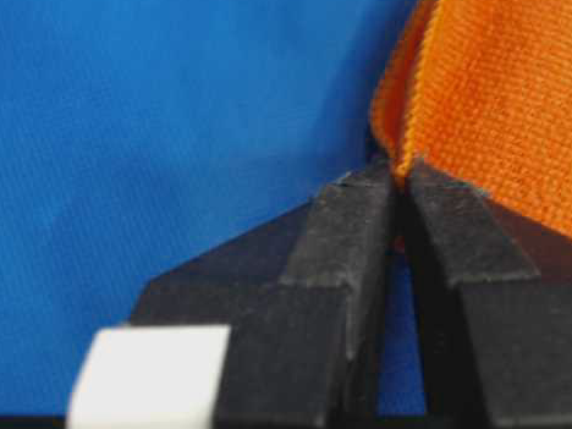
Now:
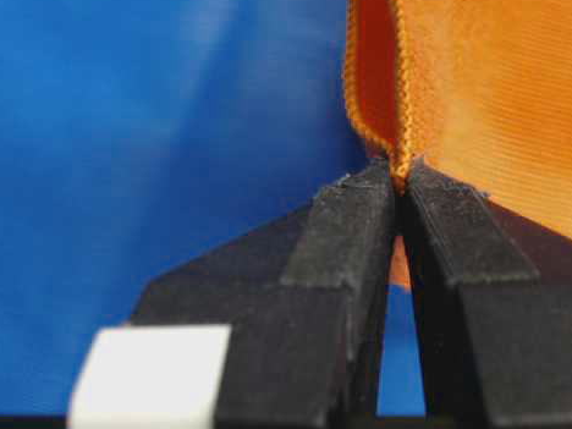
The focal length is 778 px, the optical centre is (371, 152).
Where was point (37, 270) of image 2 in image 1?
[119, 271]
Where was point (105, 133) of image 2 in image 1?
[231, 87]
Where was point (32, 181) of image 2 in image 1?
[123, 142]
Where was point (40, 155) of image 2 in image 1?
[138, 107]
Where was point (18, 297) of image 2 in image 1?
[89, 307]
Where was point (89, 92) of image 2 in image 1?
[213, 27]
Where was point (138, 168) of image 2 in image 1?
[274, 141]
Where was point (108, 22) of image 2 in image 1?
out of view
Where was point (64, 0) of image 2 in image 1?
out of view
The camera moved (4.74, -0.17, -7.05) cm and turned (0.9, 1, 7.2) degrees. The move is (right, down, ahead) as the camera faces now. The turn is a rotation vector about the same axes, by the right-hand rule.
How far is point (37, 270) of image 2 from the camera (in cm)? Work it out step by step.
In image 1: (119, 271)
Lens distortion: small
Corrected for the turn = (119, 271) rotated by (-0.9, -1, -7.2) degrees = (121, 316)
Parallax in x = 121 − 37 = 84 px
Pixels from centre = 121 − 371 = -250 px
Depth = (focal length × move right − pixels from centre × move ahead) / parallax = (778 × 4.74 − (-250) × (-7.05)) / 84 = (3687.72 − 1762.5) / 84 = 1925.22 / 84 = 22.9 cm
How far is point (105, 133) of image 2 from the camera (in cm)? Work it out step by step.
In image 1: (231, 87)
Lens distortion: small
Corrected for the turn = (231, 87) rotated by (-0.9, -1, -7.2) degrees = (211, 118)
Parallax in x = 211 − 105 = 106 px
Pixels from centre = 211 − 371 = -160 px
Depth = (focal length × move right − pixels from centre × move ahead) / parallax = (778 × 4.74 − (-160) × (-7.05)) / 106 = (3687.72 − 1128) / 106 = 2559.72 / 106 = 24.1 cm
